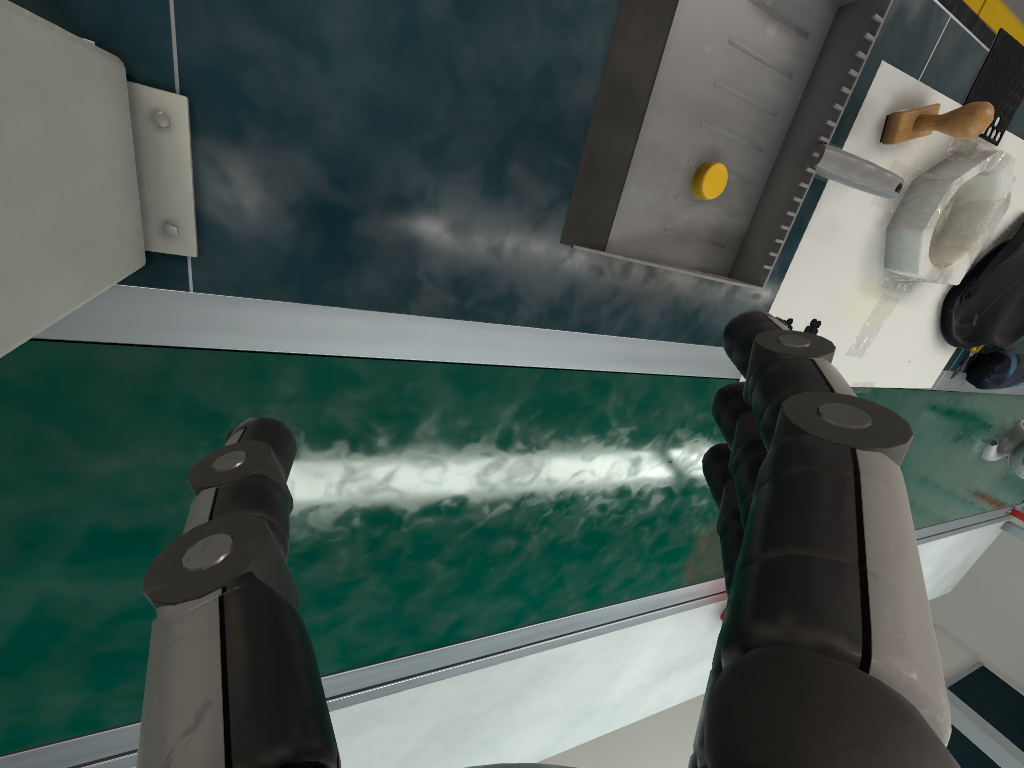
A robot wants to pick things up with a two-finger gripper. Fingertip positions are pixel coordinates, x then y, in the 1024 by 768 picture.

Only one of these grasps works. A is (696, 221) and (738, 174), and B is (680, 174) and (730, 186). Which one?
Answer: B

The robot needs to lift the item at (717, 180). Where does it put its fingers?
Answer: [[698, 211], [713, 148]]

